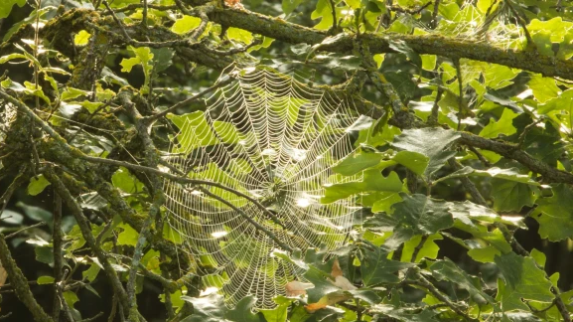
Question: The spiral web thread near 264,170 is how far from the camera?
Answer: Depth: 179.9cm.

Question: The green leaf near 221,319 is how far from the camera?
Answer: Depth: 124.0cm.

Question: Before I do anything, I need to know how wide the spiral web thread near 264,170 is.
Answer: Somewhere near 22.9cm.

